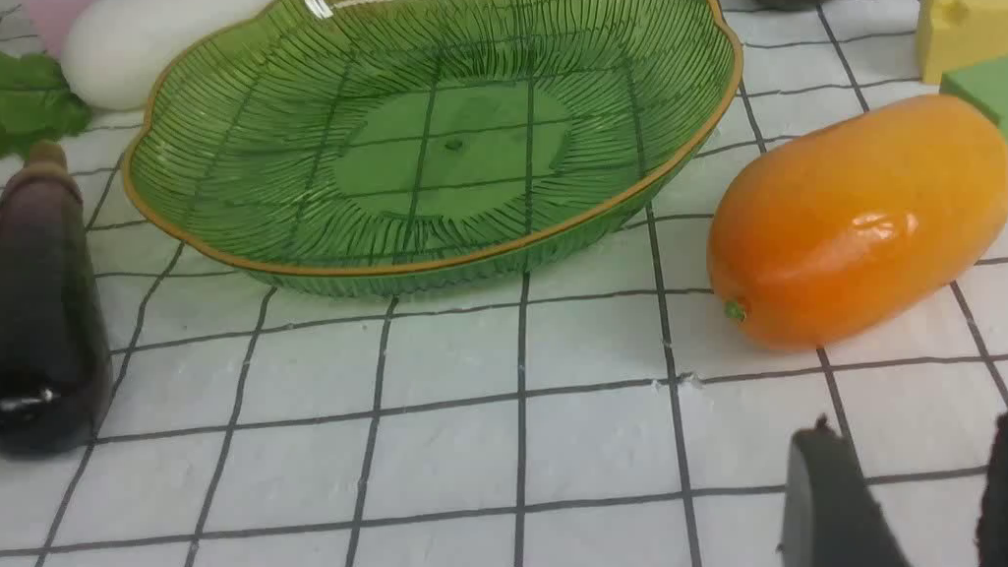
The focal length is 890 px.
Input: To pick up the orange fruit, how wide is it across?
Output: The span of the orange fruit from edge to edge is 5.9 centimeters.
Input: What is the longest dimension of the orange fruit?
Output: At full length, the orange fruit measures close to 10.4 centimeters.
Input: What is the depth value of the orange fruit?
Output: From where the picture was taken, the orange fruit is about 24.9 centimeters away.
